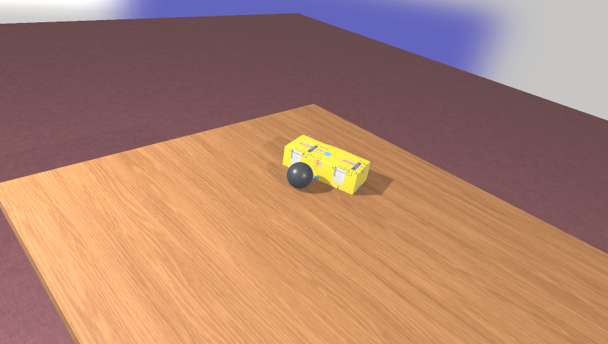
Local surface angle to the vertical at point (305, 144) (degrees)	90
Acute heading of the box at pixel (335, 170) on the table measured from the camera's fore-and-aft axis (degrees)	65
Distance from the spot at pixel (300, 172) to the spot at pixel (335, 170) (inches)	2
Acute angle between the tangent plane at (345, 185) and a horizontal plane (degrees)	90
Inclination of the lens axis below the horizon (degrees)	31
